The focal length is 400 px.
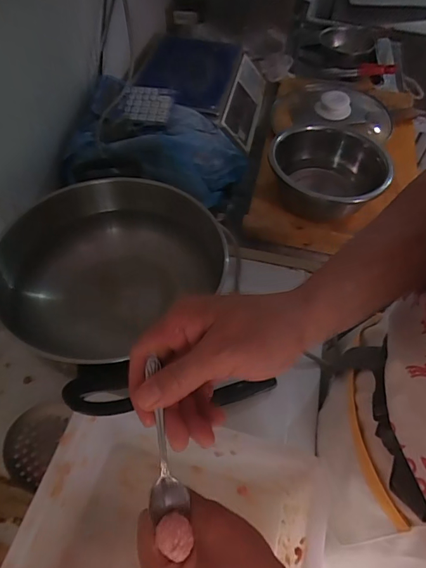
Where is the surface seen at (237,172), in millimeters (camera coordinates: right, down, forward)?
(51, -235, 845)

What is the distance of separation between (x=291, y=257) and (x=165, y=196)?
1.030ft

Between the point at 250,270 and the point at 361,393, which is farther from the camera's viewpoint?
the point at 250,270

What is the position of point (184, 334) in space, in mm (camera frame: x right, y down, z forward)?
(-20, 35, 280)

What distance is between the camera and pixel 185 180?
0.741 m

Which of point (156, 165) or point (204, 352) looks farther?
point (156, 165)

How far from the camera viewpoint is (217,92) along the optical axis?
3.264 feet

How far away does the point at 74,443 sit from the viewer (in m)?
0.442

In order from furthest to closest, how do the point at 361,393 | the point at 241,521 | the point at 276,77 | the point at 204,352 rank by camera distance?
the point at 276,77 > the point at 361,393 > the point at 241,521 > the point at 204,352

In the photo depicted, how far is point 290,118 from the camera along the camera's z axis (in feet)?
3.636

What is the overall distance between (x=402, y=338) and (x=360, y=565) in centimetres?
30.9

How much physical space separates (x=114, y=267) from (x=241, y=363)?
37.4cm

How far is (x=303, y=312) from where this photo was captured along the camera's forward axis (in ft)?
0.918

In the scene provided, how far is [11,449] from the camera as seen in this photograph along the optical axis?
0.504m

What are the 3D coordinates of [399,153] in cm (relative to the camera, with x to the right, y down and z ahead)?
(47.2, -32.9, 101.8)

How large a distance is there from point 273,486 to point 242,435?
4.63 inches

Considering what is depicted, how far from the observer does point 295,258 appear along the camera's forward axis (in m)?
0.793

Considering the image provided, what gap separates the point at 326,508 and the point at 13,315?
386 millimetres

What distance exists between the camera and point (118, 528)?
0.482 metres

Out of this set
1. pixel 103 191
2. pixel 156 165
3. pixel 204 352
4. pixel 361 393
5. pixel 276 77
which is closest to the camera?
pixel 204 352

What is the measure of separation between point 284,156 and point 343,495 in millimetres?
665

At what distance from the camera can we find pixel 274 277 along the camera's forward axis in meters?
0.761

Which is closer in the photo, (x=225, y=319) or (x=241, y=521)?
(x=225, y=319)
